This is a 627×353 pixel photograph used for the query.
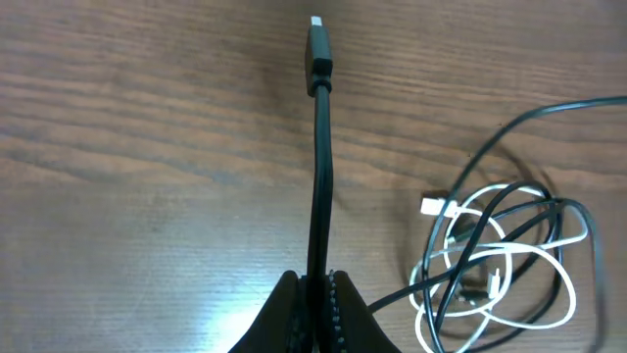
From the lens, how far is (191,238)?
23.2 centimetres

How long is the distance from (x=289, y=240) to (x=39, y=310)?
17.6cm

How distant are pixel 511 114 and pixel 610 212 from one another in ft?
0.46

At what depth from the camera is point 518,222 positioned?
0.28m

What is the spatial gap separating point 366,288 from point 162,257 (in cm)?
15.8

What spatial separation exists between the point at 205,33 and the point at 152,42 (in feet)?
0.12

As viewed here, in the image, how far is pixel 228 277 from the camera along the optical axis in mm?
237

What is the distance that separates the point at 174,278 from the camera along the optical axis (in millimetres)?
230

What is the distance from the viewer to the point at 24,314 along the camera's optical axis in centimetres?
21.3

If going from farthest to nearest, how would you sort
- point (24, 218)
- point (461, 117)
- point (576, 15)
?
point (576, 15) → point (461, 117) → point (24, 218)

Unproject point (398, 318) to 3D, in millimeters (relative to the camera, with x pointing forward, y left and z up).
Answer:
(262, -68, -116)

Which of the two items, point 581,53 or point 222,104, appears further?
point 581,53

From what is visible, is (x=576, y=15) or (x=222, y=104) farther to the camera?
(x=576, y=15)

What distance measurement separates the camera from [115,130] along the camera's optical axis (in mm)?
223

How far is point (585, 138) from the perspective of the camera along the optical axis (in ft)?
0.97

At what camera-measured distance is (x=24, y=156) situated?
0.21 meters

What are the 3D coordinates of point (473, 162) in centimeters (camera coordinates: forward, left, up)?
(27.4, -13.6, 1.3)
